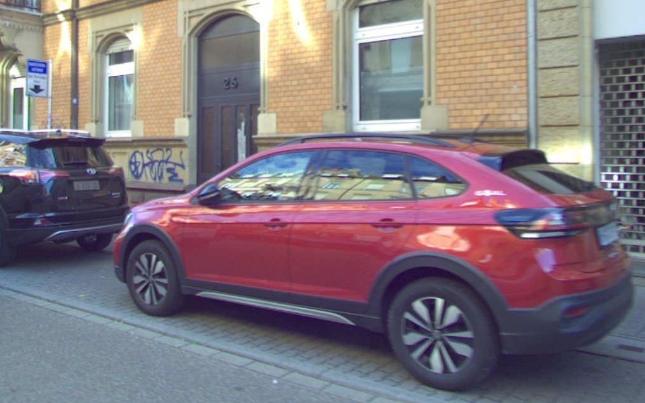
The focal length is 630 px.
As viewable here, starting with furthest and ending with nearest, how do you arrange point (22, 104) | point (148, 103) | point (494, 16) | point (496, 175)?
point (22, 104), point (148, 103), point (494, 16), point (496, 175)

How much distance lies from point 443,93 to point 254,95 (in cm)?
311

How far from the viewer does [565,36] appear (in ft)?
23.7

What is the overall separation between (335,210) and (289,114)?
204 inches

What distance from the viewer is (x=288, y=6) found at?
9148 millimetres

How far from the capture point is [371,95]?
8.90 m

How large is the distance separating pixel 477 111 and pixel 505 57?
2.22 ft

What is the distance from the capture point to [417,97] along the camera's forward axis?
8.49 metres

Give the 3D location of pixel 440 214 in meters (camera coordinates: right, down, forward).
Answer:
(0.70, 0.07, 4.04)

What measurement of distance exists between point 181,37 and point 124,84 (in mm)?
2462

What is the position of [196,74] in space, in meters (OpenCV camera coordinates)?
(-2.14, -2.10, 10.50)

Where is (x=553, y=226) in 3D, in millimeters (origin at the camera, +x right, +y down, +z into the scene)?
(1259, 119, 3810)

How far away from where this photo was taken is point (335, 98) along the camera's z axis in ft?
28.9

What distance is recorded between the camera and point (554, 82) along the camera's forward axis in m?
7.28

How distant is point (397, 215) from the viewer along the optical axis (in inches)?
161

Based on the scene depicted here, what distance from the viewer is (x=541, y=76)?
24.2 ft

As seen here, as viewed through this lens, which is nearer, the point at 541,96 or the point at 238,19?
the point at 541,96

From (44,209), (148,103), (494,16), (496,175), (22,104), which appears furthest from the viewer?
(22,104)

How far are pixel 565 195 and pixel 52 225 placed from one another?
18.3ft

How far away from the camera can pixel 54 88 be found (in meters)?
12.2

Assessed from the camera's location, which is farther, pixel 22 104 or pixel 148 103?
pixel 22 104

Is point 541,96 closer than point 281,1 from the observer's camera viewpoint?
Yes

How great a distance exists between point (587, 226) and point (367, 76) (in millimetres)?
5498
